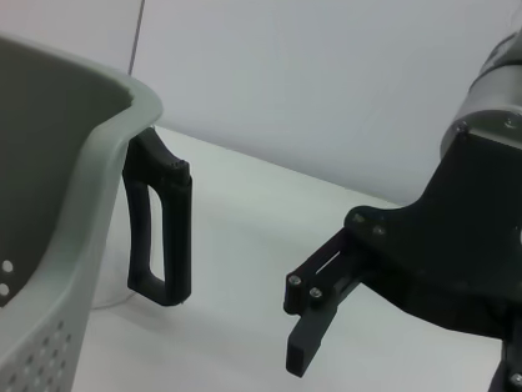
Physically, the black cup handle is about 10.3 cm in length.
